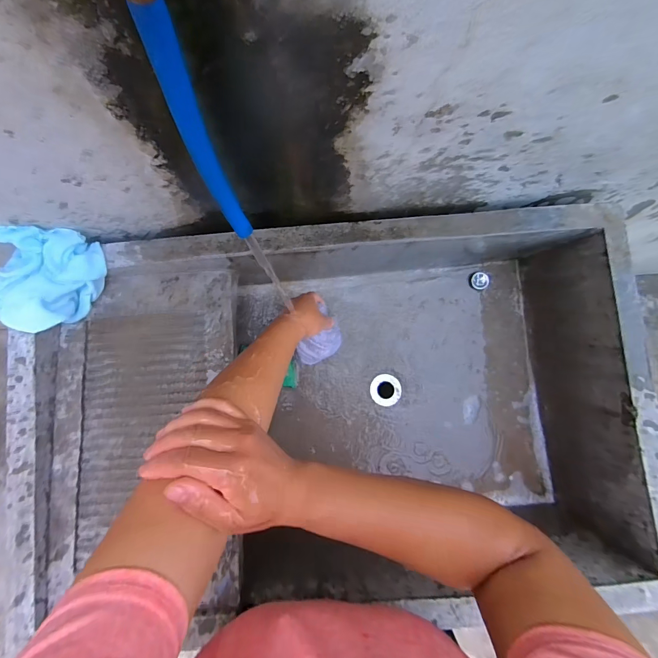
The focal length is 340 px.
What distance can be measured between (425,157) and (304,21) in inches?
8.34

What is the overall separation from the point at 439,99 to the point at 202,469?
349 millimetres

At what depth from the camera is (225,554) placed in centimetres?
48.7

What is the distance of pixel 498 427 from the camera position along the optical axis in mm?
686

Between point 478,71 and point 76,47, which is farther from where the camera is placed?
point 478,71

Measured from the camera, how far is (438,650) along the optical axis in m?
0.26

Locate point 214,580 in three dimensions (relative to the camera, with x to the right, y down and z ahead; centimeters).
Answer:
(-15.6, 33.5, 48.1)

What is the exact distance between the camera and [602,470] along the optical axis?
0.56 meters

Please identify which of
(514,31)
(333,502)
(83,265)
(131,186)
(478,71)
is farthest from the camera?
(83,265)

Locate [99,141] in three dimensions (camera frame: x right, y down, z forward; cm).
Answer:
(-19.6, -15.9, 26.9)

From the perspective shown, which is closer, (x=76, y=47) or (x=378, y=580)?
(x=76, y=47)

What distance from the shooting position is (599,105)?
1.001 ft

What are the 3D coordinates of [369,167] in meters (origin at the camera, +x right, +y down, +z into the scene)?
(0.043, -0.180, 0.372)

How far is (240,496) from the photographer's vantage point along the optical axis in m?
0.27

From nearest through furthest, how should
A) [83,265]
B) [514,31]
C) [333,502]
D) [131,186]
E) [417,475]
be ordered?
[514,31], [333,502], [131,186], [83,265], [417,475]

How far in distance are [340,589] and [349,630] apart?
272 mm

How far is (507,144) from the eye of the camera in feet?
1.17

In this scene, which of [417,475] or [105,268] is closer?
[105,268]

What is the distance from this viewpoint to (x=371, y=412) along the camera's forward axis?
68.2 centimetres

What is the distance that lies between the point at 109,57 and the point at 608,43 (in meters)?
0.33

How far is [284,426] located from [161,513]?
39.9 centimetres

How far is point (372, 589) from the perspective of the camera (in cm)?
49.6
